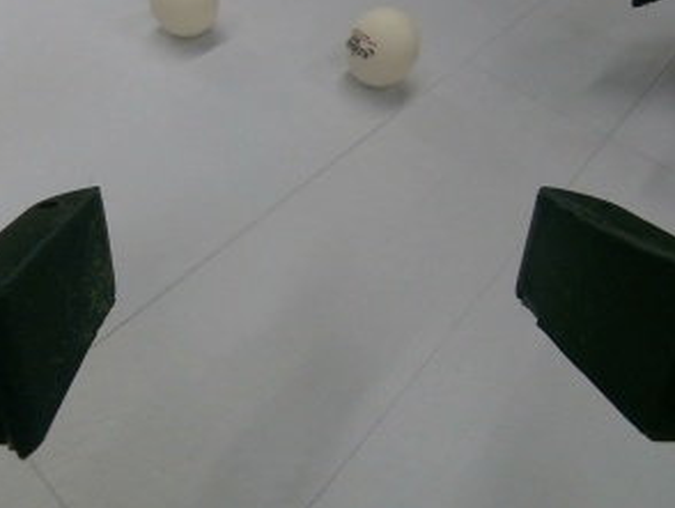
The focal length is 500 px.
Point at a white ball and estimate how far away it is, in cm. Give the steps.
Location: (384, 40)
Opposite edges: (347, 47), (419, 47)
Apparent span = 419 - 347 = 72 px
Physical span ≈ 3.7 cm
Depth = focal length · physical span / apparent span = 500 · 3.7 / 72 = 25.7 cm
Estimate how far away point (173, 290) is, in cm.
19.6
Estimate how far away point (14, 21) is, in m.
0.29
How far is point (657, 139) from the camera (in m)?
0.28
